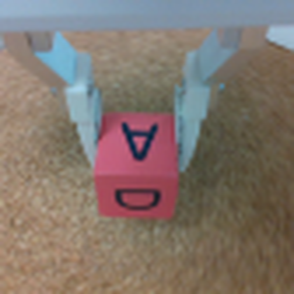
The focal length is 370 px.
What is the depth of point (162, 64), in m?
0.29
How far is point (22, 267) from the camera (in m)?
0.20
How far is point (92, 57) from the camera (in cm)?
30.4
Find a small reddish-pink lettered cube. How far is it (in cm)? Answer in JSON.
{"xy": [138, 176], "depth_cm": 16.0}
